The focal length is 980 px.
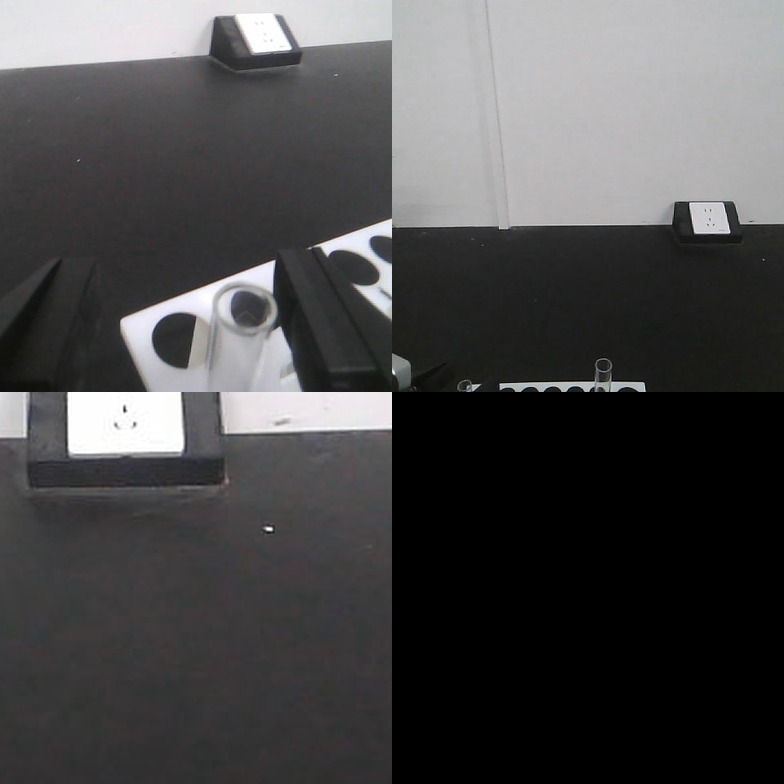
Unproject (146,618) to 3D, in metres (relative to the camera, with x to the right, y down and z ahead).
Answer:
(-0.030, 0.018, 0.602)

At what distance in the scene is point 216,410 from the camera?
74.8 centimetres

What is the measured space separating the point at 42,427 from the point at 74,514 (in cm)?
7.8

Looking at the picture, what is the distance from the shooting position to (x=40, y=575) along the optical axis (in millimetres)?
636

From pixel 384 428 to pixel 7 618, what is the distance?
1.266 ft

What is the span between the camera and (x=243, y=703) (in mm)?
539

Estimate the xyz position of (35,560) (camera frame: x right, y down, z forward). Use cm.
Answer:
(-10.8, -1.9, 65.1)

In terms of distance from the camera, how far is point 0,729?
51.2 centimetres

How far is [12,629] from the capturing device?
586 millimetres

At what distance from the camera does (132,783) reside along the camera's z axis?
485mm

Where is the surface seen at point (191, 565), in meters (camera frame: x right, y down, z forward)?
(-0.003, -0.014, 0.651)

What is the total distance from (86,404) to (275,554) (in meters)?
0.190

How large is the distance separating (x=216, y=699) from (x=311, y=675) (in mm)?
59

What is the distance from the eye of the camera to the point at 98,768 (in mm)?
492

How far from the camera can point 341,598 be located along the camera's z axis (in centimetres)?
62.7

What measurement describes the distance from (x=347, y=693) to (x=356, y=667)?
0.024m

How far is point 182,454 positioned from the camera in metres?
0.728

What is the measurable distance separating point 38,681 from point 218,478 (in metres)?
0.257
